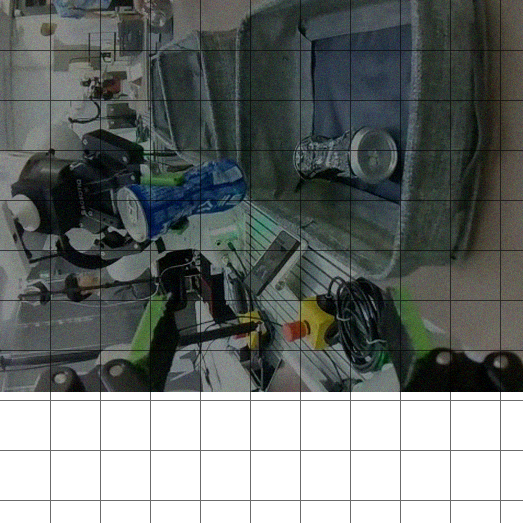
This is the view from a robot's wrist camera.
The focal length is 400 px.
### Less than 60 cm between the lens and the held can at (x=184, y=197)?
yes

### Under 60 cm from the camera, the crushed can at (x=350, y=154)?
yes

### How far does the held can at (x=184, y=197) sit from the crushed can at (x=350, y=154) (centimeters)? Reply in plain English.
Around 15.9 cm.

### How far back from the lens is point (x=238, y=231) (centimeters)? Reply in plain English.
Depth: 113.2 cm.

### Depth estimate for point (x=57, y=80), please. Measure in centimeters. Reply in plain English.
The camera is 511.6 cm from point (x=57, y=80).

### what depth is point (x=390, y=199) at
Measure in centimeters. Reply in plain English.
Roughly 35.9 cm.

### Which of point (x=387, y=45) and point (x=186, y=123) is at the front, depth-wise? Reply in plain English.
Going with point (x=387, y=45).

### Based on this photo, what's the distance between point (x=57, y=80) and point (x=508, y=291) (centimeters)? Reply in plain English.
It's about 608.3 cm.

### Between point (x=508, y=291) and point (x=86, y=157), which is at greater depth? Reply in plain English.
My answer is point (x=86, y=157).

